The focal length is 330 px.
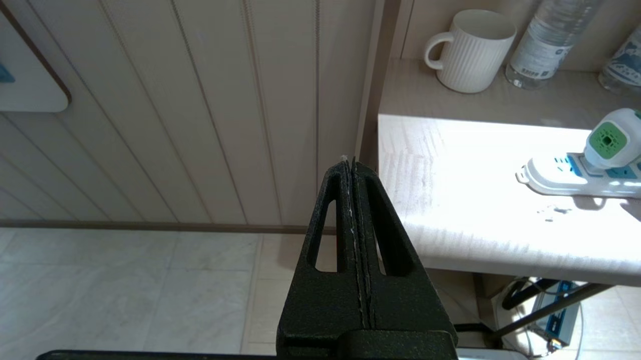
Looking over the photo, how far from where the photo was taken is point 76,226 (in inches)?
50.20

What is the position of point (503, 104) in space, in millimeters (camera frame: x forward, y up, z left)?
(524, 131, -296)

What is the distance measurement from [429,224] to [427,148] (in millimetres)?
117

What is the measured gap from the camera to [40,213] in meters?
1.248

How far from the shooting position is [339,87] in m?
0.690

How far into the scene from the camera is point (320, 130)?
2.617 ft

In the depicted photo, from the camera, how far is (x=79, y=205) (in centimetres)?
118.2

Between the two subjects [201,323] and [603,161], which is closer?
[603,161]

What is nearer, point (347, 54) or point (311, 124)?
point (347, 54)

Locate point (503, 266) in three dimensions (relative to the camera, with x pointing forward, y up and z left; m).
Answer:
(0.418, -0.105, -0.237)

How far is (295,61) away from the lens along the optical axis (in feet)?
2.117

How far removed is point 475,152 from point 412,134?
9.1 centimetres

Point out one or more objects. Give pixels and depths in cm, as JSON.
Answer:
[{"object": "strip", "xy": [550, 174], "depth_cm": 43.6}]

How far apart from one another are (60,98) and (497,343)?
138.0 cm

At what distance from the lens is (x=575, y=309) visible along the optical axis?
1024 millimetres

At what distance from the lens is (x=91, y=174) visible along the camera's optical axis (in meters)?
1.023

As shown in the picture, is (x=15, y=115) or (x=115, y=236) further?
(x=115, y=236)

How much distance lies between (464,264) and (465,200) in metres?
0.085
